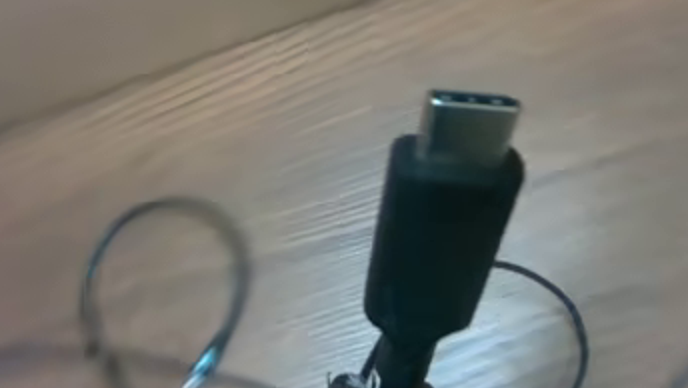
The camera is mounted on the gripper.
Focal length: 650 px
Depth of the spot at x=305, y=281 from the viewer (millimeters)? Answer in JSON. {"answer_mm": 449}
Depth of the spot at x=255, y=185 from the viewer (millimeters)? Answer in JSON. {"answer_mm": 474}
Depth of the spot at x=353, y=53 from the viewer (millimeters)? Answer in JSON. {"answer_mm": 481}
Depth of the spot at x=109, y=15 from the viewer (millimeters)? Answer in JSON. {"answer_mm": 437}
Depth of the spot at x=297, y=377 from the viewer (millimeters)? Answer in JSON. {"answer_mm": 435}
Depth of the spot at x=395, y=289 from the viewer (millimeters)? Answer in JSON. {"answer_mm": 88}
